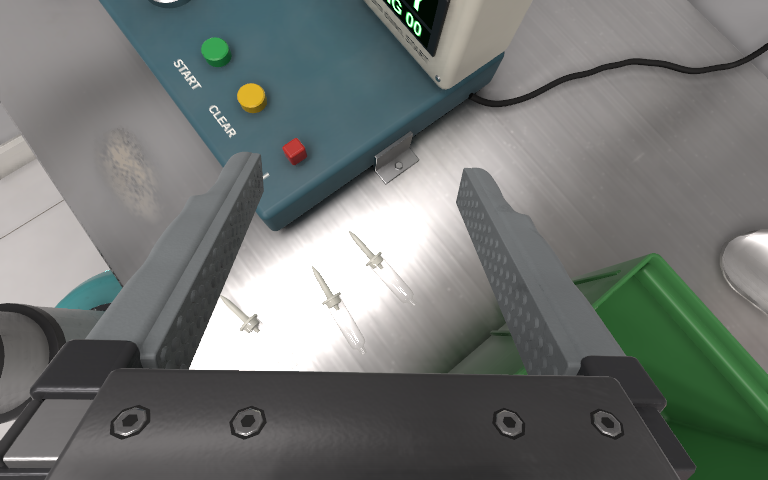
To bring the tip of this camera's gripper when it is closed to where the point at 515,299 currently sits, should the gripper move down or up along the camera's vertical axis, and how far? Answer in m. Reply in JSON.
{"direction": "down", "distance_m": 0.041}

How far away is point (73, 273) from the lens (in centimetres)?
120.8

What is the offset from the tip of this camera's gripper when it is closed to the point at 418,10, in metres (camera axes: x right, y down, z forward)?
(0.032, -0.133, 0.112)

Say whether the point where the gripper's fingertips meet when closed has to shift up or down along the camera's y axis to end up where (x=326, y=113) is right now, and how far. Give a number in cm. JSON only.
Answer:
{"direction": "up", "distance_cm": 7.5}

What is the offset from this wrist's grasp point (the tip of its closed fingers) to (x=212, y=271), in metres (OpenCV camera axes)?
(-0.036, 0.033, -0.063)

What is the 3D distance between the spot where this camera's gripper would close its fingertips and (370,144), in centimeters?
15.9

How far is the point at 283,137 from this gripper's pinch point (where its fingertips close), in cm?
17.1

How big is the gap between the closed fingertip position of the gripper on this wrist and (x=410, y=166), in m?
0.21

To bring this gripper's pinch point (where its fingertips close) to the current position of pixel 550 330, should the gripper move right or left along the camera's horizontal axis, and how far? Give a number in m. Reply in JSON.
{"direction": "right", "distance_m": 0.046}

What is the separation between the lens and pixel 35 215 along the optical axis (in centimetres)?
123.8

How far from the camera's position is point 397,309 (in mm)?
340

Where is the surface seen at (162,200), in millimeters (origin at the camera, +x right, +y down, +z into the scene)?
(-192, -34, 349)

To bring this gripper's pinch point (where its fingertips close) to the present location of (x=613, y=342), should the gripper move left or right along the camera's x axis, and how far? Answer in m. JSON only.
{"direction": "right", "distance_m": 0.059}

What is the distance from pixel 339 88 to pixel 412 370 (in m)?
0.24

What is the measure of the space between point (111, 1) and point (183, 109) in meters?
0.12

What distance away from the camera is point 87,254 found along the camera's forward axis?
1.22 m

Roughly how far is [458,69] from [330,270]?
189mm

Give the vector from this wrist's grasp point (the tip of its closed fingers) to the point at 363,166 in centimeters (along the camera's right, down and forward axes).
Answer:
(-0.9, -3.8, 17.7)

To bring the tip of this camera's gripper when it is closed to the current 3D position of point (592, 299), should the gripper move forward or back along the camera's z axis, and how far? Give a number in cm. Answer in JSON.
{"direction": "forward", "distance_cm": 6.6}

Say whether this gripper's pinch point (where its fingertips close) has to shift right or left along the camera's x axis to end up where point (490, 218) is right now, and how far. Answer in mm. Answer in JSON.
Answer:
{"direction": "right", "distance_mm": 43}
